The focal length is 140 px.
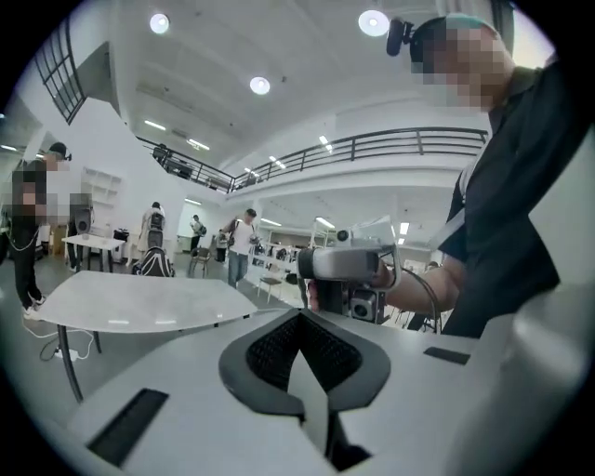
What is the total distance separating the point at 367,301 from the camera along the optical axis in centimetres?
15.6

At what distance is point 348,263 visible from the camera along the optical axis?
126 mm

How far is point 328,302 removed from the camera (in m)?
0.178

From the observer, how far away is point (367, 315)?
0.155 meters

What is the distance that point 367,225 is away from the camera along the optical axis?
0.183 m
